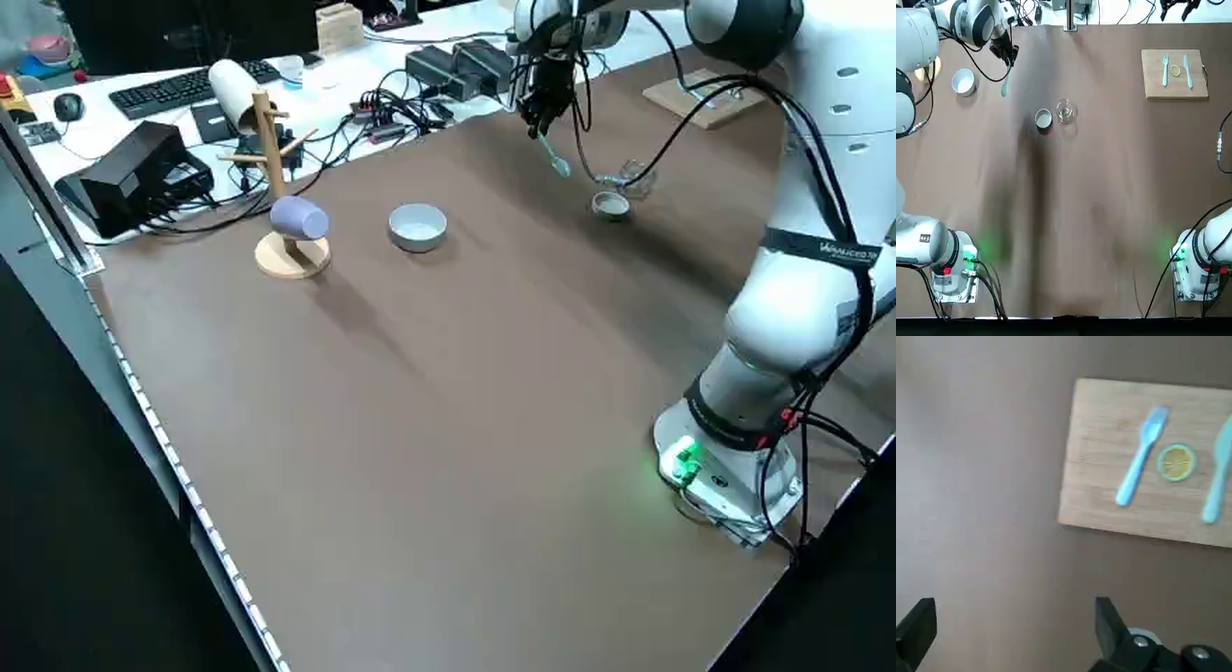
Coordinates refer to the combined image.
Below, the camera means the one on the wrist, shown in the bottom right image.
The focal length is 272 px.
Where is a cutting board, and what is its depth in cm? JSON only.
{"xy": [1101, 448], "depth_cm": 44.6}
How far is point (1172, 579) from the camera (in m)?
0.483
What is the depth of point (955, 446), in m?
0.494
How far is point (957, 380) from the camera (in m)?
0.468
